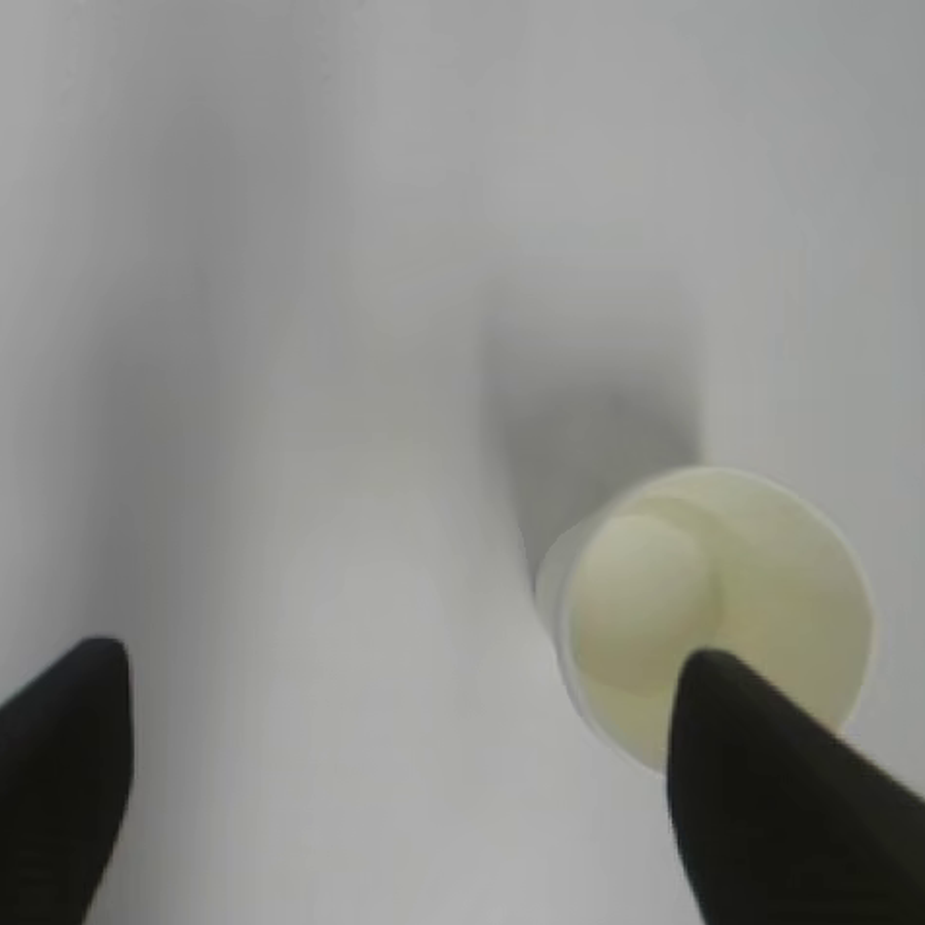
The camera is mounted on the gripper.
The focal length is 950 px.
| L/R offset from the gripper to the paper cup seen at (715, 620) | Right 4.0 in. |
| remaining stroke from the gripper tips to the paper cup seen at (715, 620) | 6.7 in. |
